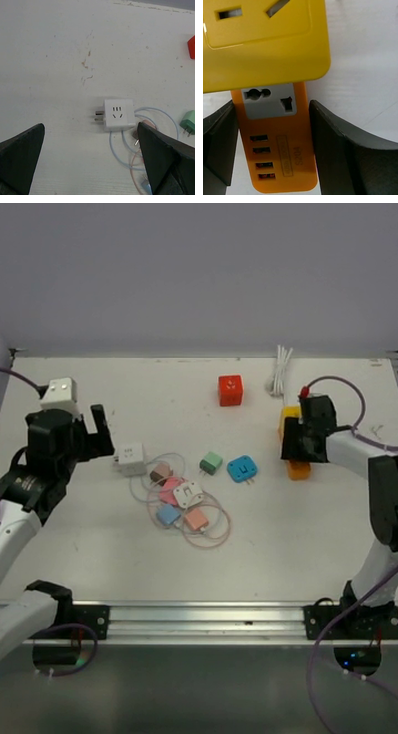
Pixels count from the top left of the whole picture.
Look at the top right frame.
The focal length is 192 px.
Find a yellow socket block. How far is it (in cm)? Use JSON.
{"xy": [239, 24], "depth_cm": 8.4}
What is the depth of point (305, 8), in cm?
8.1
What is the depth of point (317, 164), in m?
0.121
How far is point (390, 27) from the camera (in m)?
0.138
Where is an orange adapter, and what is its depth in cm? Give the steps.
Pixel: (275, 156)
Endpoints: (243, 143), (311, 135)
Span in pixels = sqrt((311 - 243)**2 + (143 - 135)**2) = 68 px
Real span ~ 4.7 cm
Distance from the camera = focal length * real span / span in pixels = 192 * 4.7 / 68 = 13.3 cm
